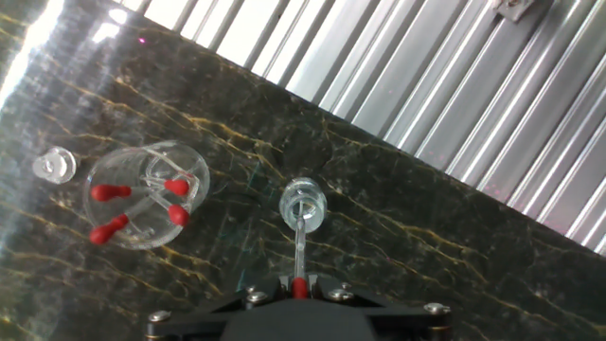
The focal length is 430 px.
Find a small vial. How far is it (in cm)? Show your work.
Location: (53, 166)
Opposite edges: (40, 157), (73, 174)
Apparent size = √((73 - 40)² + (174 - 157)²) = 37 px
Real size ≈ 4.0 cm
Depth = focal length × real size / apparent size = 430 × 4.0 / 37 = 46.5 cm
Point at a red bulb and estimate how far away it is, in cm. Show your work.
Location: (177, 186)
Opposite edges: (165, 188), (188, 188)
Apparent size = 188 - 165 = 23 px
Real size ≈ 2.5 cm
Depth = focal length × real size / apparent size = 430 × 2.5 / 23 = 46.7 cm
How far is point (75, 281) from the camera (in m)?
0.481
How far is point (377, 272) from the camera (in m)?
0.484
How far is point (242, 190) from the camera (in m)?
0.472
